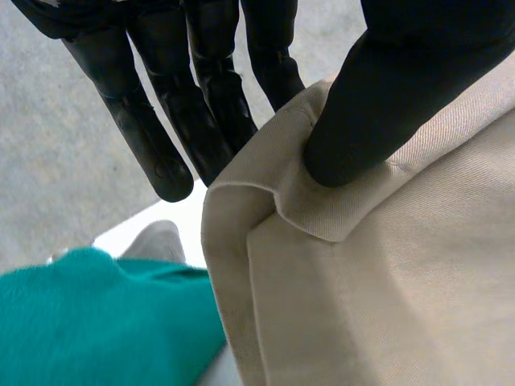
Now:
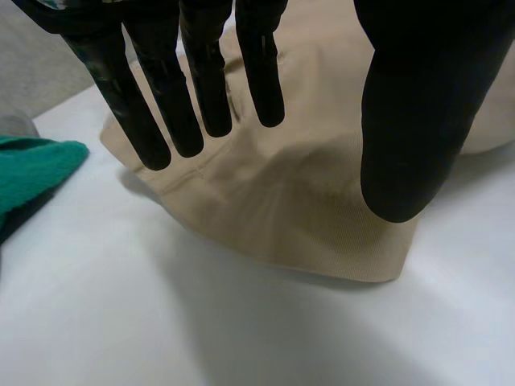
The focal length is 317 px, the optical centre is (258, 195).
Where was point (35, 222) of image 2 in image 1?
out of view
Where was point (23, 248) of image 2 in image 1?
out of view
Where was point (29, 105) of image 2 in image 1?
[154, 192]
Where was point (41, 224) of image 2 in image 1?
out of view
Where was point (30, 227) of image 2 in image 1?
out of view
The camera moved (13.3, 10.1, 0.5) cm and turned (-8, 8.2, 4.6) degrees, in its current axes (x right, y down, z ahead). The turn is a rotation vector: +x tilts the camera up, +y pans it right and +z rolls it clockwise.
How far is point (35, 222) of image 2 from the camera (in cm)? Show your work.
In image 1: out of view, so can't triangulate
Estimated depth ≈ 25.8 cm
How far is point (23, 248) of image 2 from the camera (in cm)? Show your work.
In image 1: out of view, so can't triangulate
Estimated depth ≈ 24.0 cm
